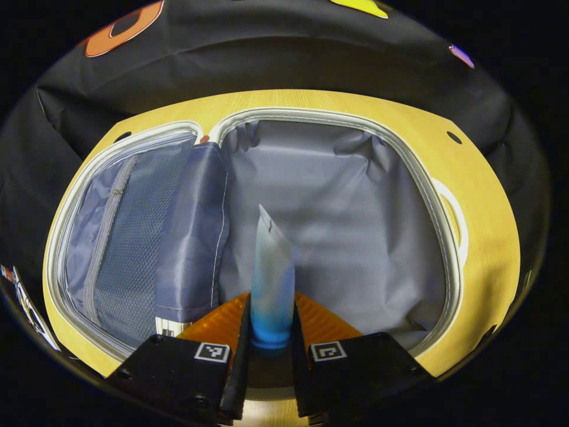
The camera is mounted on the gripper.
Q1. Give me the range from the camera to the point at (331, 179). Report lengths in millimetres. Roughly is fine. Just the number.
A1. 211

Q2. What is the Euclidean distance between the point at (164, 179) and the point at (221, 77) (millimetres)? Roughly is fine. Just the number.
A2. 348

Q3. how far between the point at (331, 179) and the point at (176, 291)
Report lengths in millimetres. Roughly is fine. Just the number.
A3. 195

Q4. Can you tell me which is farther away, the point at (325, 178) or the point at (197, 312)?
A4. point at (325, 178)

Q5. Give the 3D distance separating the point at (197, 312) and the point at (325, 178). Report lengths in millimetres. Roughly is fine. Just the number.
A5. 195

Q6. Camera-wise, the point at (164, 179) or the point at (176, 291), which is closer?
A6. point at (176, 291)

